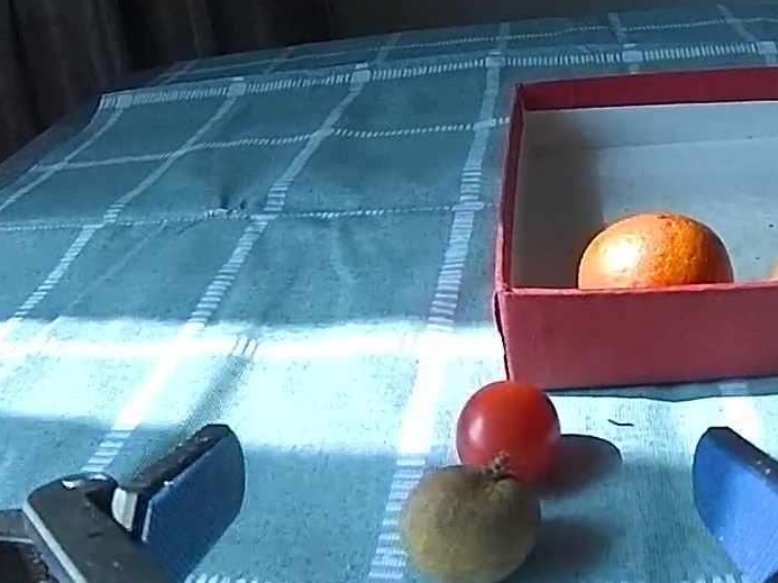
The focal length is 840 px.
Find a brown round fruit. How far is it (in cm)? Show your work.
Location: (469, 527)
Opposite edges: (401, 537), (540, 515)
Size in the image = sqrt((540 - 401)^2 + (537 - 515)^2) = 141 px
Actual size: about 3.0 cm
Distance = focal length * actual size / size in the image = 840 * 3.0 / 141 = 17.9 cm
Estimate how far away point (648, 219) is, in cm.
23.2
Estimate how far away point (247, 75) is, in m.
0.566
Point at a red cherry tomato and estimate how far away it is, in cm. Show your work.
Location: (513, 420)
Opposite edges: (460, 414), (558, 440)
Size in the image = sqrt((558 - 460)^2 + (440 - 414)^2) = 101 px
Actual size: about 2.5 cm
Distance = focal length * actual size / size in the image = 840 * 2.5 / 101 = 20.8 cm
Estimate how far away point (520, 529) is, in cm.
16.9
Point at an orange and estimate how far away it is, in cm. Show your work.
Location: (657, 247)
Opposite edges: (584, 252), (724, 247)
Size in the image = sqrt((724 - 584)^2 + (252 - 247)^2) = 140 px
Actual size: about 4.0 cm
Distance = focal length * actual size / size in the image = 840 * 4.0 / 140 = 24.0 cm
